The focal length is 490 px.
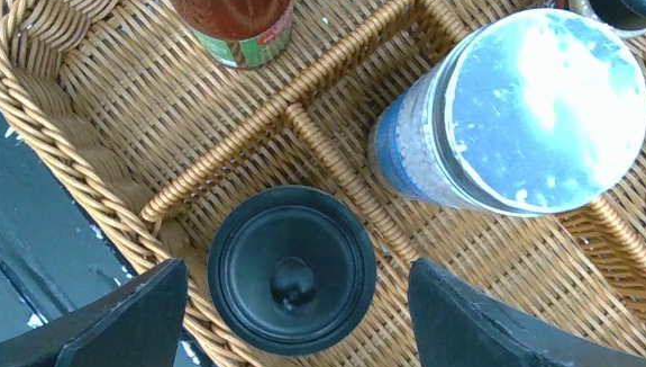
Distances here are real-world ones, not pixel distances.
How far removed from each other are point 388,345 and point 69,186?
0.196 m

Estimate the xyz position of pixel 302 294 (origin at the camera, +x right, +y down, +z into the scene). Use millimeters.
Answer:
(-7, 38, 166)

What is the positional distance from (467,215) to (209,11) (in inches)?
7.52

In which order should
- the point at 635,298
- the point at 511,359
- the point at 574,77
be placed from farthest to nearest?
the point at 635,298 → the point at 574,77 → the point at 511,359

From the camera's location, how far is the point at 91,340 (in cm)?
8.1

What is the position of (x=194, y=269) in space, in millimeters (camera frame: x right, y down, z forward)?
(-66, 44, 245)

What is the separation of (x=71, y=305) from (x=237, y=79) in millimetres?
169

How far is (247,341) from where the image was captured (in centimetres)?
17.1

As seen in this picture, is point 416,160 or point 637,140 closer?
point 637,140

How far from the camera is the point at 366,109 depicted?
28.8 cm

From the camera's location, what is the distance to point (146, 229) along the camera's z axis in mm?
228

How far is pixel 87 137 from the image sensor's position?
257 mm

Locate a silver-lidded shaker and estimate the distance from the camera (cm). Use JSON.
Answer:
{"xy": [535, 114], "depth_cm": 13.6}

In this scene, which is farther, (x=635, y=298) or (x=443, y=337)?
(x=635, y=298)

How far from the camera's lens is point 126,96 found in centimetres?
27.8

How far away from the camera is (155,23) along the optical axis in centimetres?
28.1

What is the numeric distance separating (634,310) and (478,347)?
0.827 ft

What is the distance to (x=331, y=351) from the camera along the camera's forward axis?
11.23 inches
